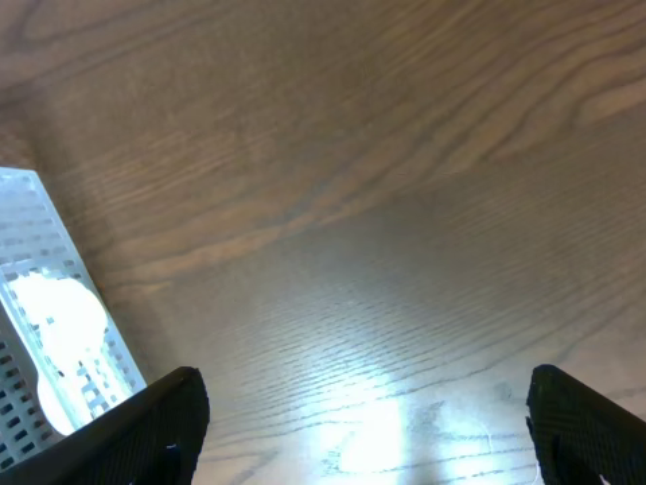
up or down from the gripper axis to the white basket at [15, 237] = down
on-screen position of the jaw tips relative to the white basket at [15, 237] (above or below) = below
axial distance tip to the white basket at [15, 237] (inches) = 9
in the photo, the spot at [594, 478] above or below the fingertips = below
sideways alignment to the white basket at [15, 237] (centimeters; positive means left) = 27
